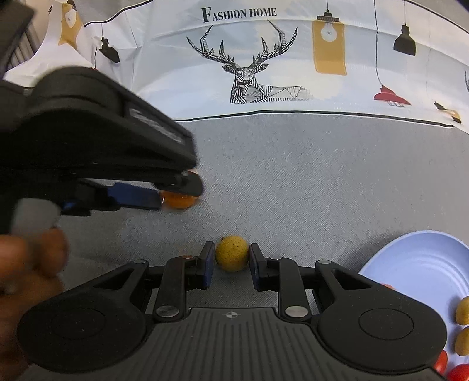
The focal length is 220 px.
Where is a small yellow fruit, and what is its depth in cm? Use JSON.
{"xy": [232, 253], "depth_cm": 13.2}
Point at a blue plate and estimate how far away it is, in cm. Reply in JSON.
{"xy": [404, 268], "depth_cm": 13.0}
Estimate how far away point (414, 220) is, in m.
0.160
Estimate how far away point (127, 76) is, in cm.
35.3
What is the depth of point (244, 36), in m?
0.310
